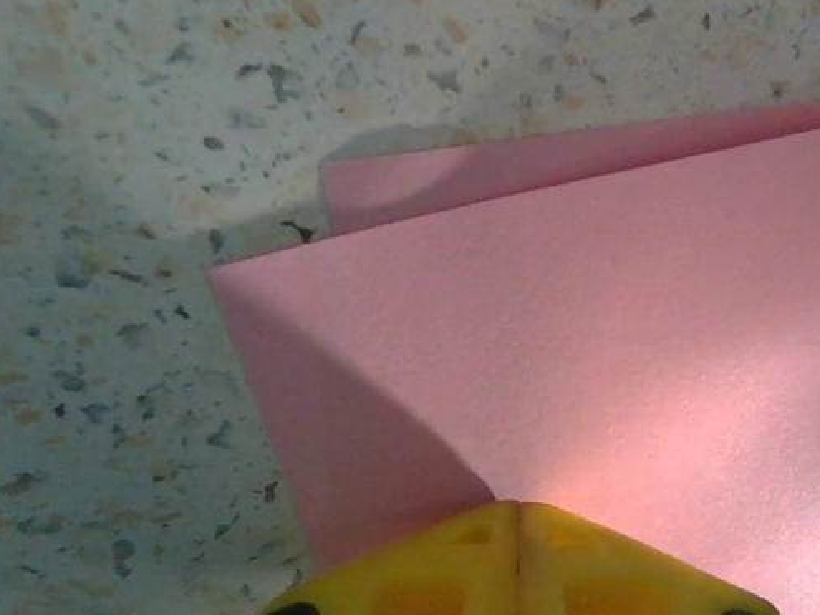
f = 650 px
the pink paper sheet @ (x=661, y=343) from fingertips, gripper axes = 2.1 cm right, then 2.5 cm up, then 1.3 cm forward
